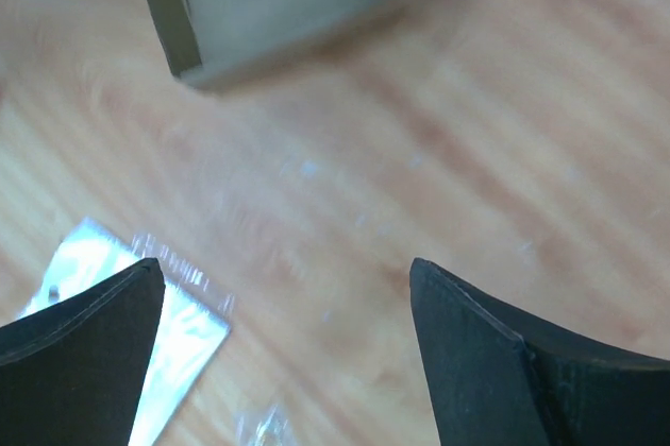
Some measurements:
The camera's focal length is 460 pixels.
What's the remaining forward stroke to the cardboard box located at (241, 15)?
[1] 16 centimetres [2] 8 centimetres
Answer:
[1]
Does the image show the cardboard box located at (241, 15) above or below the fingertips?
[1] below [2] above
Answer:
[2]
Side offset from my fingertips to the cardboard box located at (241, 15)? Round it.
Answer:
2 centimetres left
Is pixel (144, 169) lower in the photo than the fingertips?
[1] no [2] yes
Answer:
[1]
